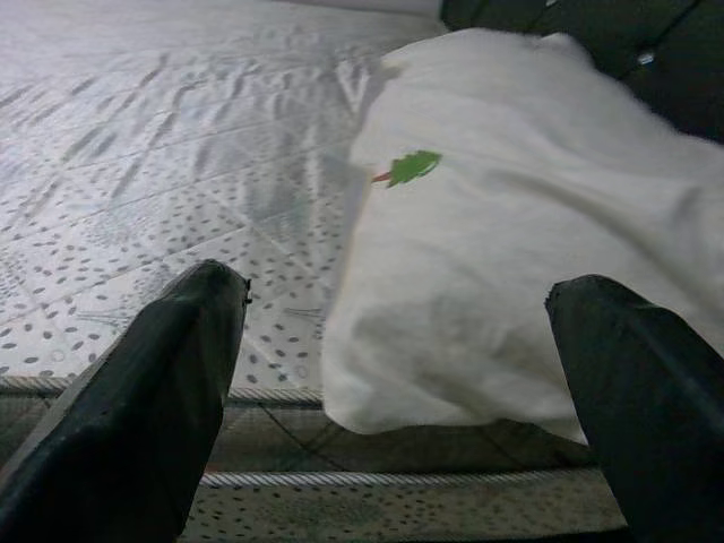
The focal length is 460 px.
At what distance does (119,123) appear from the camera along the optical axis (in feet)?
2.035

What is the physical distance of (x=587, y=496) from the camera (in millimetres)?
392

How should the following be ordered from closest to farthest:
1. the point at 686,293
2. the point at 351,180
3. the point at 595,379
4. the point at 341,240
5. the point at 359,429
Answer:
the point at 595,379
the point at 686,293
the point at 359,429
the point at 351,180
the point at 341,240

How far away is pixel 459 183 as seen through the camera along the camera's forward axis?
1.038 feet

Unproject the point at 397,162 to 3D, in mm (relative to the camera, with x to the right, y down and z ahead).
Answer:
(26, -83, 363)

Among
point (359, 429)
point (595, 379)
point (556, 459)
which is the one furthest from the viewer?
point (556, 459)

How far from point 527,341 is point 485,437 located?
0.312ft

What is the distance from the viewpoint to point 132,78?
748 millimetres

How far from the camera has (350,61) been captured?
95.3 centimetres

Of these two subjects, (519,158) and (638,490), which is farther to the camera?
(519,158)

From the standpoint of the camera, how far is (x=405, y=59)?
0.532 metres

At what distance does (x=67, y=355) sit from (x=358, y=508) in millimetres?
253

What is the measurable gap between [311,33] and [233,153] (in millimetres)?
641

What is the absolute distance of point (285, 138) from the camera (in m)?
0.647

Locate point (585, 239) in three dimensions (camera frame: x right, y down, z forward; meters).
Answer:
(0.132, -0.017, 0.275)

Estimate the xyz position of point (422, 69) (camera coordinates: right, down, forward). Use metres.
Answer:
(0.059, -0.202, 0.471)

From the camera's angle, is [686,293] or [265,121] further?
[265,121]

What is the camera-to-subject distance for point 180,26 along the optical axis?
1008 mm

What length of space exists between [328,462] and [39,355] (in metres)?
0.219

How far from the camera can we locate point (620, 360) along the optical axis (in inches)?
3.03

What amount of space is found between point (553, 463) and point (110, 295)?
37.5 centimetres

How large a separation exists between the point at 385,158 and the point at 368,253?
101mm

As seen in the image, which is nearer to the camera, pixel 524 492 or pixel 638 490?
pixel 638 490
